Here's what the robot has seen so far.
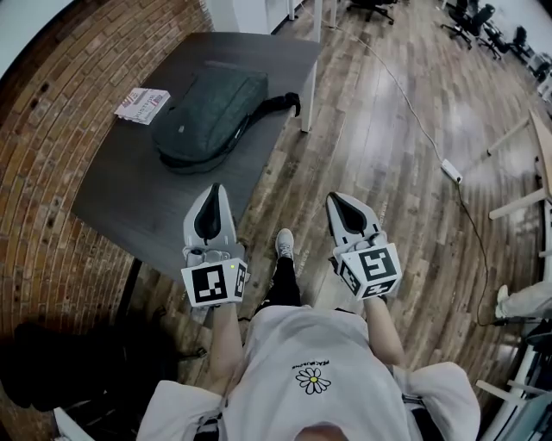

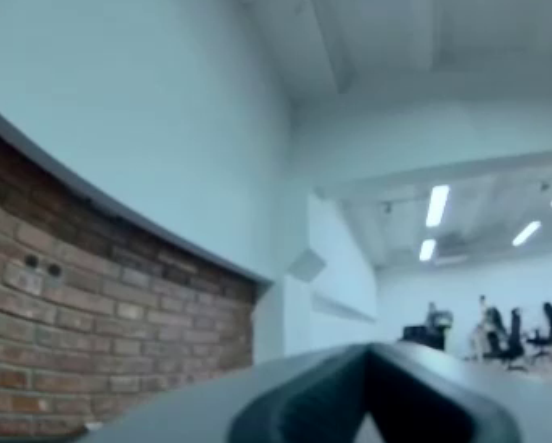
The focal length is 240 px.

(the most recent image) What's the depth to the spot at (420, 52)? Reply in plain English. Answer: The spot at (420, 52) has a depth from the camera of 1.67 m.
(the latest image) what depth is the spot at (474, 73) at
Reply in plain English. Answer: The spot at (474, 73) lies at roughly 1.55 m from the camera.
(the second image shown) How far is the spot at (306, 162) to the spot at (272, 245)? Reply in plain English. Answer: The direct distance between the spot at (306, 162) and the spot at (272, 245) works out to 0.77 m.
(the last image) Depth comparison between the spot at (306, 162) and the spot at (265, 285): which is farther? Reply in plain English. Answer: Of the spot at (306, 162) and the spot at (265, 285), the camera is farther from the spot at (306, 162).
